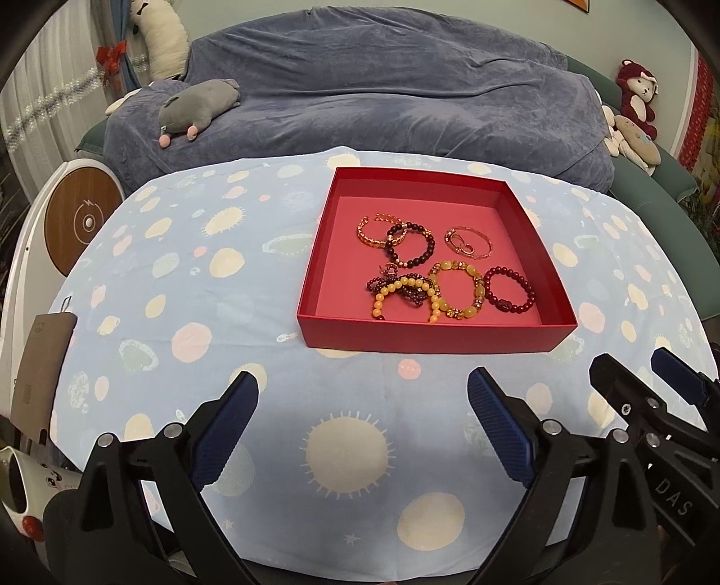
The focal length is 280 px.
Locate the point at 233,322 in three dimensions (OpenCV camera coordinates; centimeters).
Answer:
(-12.6, 3.0, 25.3)

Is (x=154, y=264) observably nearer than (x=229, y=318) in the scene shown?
No

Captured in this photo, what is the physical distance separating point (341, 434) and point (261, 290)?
0.167 m

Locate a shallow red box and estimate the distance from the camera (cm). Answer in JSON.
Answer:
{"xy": [432, 335], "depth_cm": 20.7}

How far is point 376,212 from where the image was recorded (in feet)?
1.172

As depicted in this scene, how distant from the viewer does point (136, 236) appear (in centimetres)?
35.2

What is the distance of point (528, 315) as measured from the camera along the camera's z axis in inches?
10.03

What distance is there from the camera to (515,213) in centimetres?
30.9

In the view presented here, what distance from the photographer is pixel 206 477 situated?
0.199ft

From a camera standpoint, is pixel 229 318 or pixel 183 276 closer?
pixel 229 318

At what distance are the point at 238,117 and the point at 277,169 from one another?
687 millimetres

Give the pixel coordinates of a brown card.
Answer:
(41, 369)

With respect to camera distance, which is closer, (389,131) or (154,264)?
(154,264)

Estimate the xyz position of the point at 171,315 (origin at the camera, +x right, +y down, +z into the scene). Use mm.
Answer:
(-212, 26, 257)

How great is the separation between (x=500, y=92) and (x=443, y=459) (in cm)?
140.9

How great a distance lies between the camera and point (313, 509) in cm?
15.3

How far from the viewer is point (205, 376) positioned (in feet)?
0.712

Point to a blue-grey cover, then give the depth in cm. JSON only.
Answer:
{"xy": [383, 99], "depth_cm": 89.6}

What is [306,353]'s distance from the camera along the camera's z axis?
235mm

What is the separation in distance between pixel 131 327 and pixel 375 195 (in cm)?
36.9
